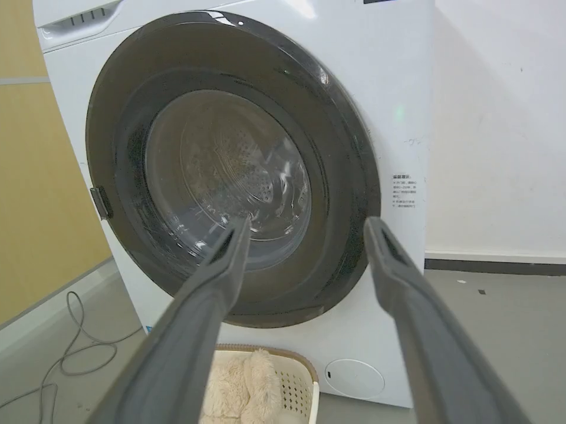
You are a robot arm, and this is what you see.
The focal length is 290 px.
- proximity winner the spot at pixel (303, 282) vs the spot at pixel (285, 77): the spot at pixel (285, 77)
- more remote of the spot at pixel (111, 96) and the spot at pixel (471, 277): the spot at pixel (471, 277)
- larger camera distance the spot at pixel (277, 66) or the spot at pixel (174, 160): the spot at pixel (174, 160)
